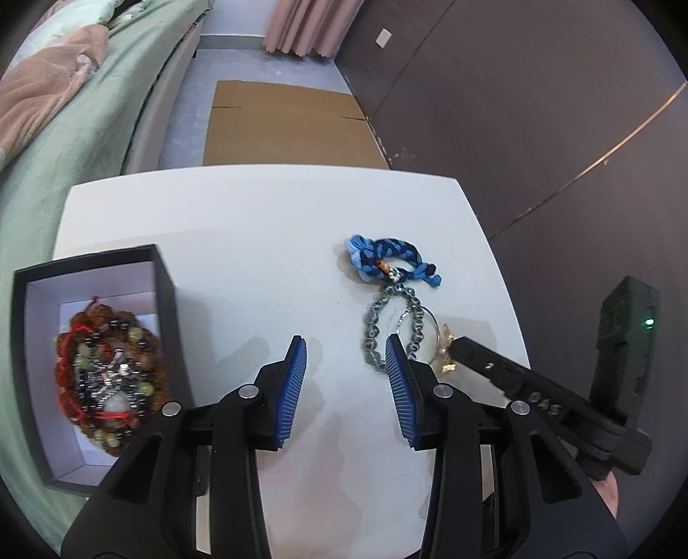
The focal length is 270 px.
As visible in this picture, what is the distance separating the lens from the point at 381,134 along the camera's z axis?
1.006 metres

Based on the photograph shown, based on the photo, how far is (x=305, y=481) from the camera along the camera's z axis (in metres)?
0.135

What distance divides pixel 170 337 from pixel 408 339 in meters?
0.171

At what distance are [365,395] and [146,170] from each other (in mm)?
582

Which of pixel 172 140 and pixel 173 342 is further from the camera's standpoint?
pixel 172 140

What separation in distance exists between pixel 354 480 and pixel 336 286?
14.7 centimetres

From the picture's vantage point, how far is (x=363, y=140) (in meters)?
1.008

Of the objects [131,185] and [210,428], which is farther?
[131,185]

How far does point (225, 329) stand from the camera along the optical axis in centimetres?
15.6

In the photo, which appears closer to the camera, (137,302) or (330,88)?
(137,302)

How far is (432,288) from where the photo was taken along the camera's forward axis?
0.236 meters

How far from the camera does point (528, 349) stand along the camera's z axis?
553 mm

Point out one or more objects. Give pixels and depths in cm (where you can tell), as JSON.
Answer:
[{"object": "white table", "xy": [258, 215], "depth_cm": 19.5}, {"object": "black box", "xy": [164, 296], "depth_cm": 11.3}, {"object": "charm", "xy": [448, 365], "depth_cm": 19.1}, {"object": "bed", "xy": [86, 108]}, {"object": "blue braided bracelet", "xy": [387, 258]}, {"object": "dark wall", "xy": [537, 128], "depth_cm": 44.8}]

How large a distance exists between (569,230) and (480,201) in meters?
0.280

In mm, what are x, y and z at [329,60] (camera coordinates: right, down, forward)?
(-96, -1374, 1271)

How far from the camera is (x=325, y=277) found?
199 millimetres

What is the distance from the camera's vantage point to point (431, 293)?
0.233 meters

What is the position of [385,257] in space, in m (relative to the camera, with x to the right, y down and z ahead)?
(0.035, -0.016, 0.222)
